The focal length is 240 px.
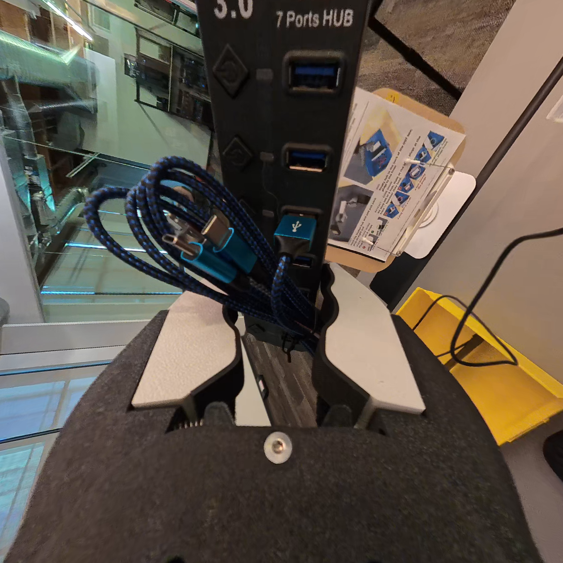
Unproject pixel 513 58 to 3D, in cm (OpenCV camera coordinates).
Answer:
(49.8, -47.8, 50.6)

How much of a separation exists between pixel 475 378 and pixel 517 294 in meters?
0.21

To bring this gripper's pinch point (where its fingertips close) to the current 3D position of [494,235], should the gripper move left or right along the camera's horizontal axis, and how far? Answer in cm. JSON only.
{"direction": "right", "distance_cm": 47.1}

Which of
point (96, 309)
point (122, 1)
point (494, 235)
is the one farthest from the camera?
point (122, 1)

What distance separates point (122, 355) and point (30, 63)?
5107mm

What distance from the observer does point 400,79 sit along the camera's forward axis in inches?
60.20

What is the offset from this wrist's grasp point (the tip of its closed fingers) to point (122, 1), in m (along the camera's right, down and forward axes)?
(-2.611, -4.590, 3.741)

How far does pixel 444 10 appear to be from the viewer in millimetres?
1312

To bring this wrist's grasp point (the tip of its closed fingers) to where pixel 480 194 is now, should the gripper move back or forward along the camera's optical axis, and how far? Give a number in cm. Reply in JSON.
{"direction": "forward", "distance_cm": 40.4}

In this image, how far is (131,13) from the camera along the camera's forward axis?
404.3 cm

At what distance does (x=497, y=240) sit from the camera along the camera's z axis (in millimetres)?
517

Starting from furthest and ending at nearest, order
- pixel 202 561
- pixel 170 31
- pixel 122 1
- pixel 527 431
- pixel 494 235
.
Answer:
pixel 170 31 → pixel 122 1 → pixel 494 235 → pixel 527 431 → pixel 202 561

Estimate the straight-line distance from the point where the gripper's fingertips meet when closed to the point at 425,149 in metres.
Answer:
0.50

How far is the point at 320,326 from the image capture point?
4.73 inches

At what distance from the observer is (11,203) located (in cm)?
198.8

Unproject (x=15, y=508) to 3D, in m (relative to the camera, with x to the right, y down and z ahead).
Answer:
(-2.020, 1.724, 1.791)

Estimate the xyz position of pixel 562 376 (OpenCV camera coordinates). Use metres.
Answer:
(0.511, 0.172, 0.429)

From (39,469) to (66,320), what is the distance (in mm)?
1519

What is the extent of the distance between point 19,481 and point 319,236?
10.639ft

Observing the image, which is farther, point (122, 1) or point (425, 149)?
point (122, 1)

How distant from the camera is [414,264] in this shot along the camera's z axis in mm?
674

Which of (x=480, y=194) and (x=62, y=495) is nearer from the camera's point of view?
(x=62, y=495)

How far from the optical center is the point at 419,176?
0.49m

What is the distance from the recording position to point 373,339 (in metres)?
0.08

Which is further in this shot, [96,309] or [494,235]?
[96,309]

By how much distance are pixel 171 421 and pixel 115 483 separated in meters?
0.01

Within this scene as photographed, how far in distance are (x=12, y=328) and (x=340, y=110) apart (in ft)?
12.17
